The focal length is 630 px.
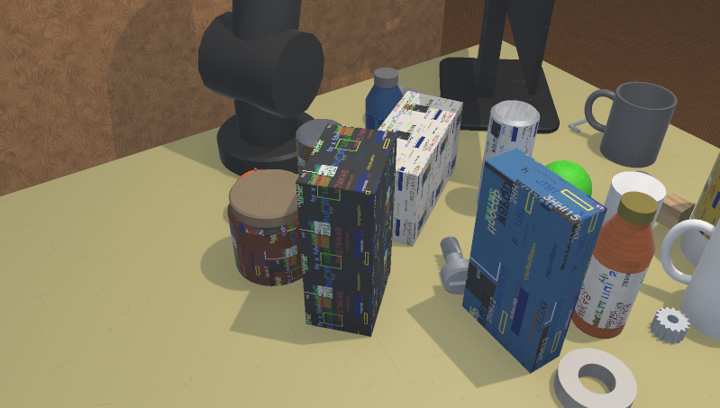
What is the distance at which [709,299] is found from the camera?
1.942 ft

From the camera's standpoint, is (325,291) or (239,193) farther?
(239,193)

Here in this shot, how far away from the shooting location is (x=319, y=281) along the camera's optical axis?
576mm

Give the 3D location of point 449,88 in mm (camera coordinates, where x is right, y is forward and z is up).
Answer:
(139, 977, 179)

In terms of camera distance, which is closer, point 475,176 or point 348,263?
point 348,263

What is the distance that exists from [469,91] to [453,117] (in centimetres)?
25.3

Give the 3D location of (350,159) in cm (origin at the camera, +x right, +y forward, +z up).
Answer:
(-0.8, 53.4, 3.7)

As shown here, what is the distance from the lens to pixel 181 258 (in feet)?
2.272

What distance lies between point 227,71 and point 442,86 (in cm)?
37.6

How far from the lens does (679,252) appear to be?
70.3 cm

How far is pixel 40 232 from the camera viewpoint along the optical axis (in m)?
0.724

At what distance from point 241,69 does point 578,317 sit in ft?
1.493

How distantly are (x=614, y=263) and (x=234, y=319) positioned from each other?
1.184ft

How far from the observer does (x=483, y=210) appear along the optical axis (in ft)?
1.810

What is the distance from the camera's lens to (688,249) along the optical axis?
2.265 feet

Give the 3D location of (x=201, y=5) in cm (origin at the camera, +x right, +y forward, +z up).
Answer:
(-24.4, 96.9, 30.5)

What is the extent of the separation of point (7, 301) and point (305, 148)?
1.122 ft

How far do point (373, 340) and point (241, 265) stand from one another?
0.520 ft

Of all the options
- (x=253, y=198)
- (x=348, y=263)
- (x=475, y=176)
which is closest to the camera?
(x=348, y=263)

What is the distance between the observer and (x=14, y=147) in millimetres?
920

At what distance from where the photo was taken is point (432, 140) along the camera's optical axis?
69.6 centimetres

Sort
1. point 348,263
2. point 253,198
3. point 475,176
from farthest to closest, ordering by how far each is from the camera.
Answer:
point 475,176
point 253,198
point 348,263
